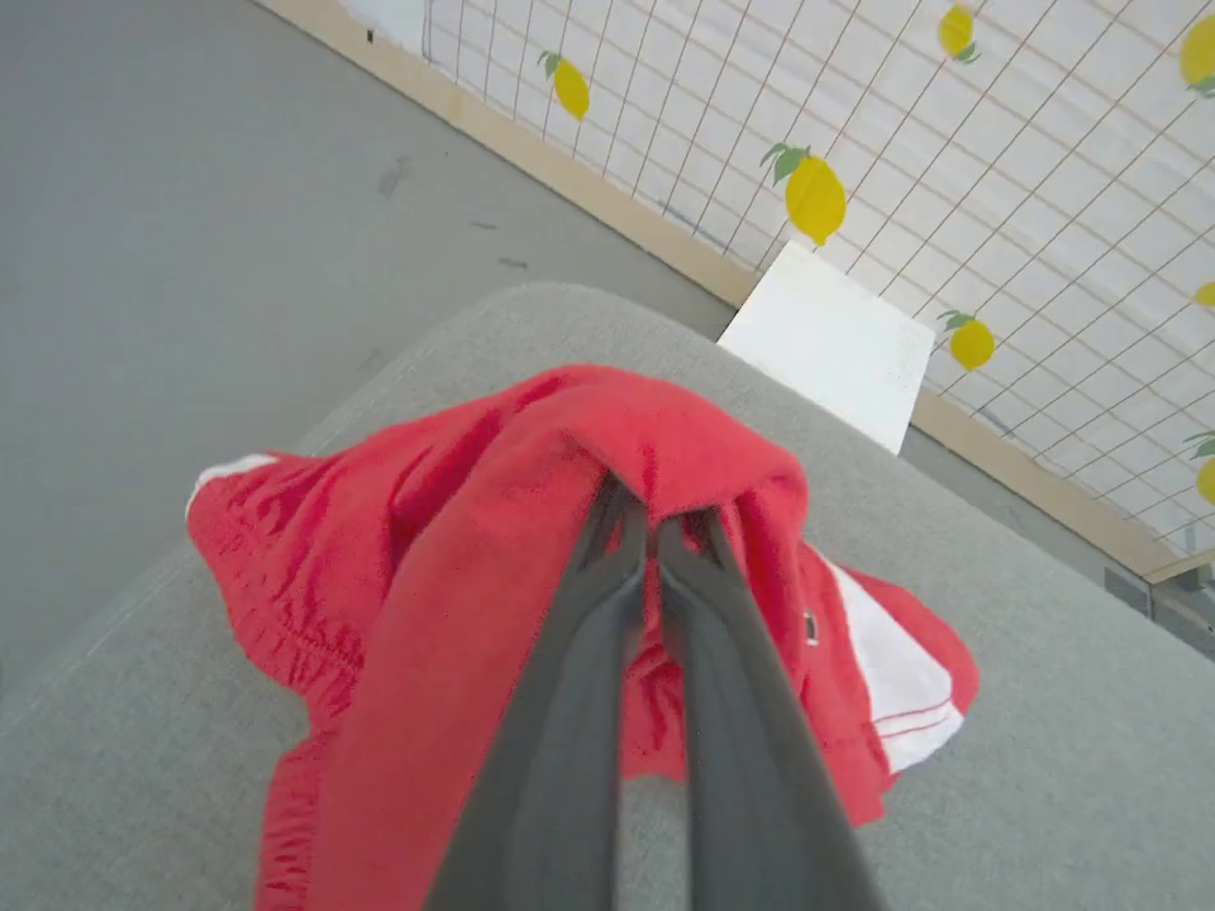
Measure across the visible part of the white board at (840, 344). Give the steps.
Real span ≈ 21.5 cm
Edges: (753, 291), (917, 392)
Apparent span = √((917 − 753)² + (392 − 291)²) = 193 px
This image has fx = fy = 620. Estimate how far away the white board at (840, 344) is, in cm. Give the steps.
Depth = focal length × real span ÷ apparent span = 620 × 21.5 ÷ 193 = 69.1 cm
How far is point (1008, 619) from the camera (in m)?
0.28
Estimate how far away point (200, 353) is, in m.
0.62
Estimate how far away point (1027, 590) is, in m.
0.30
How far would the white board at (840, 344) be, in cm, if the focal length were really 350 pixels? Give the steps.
Depth = focal length × real span ÷ apparent span = 350 × 21.5 ÷ 193 = 39.0 cm
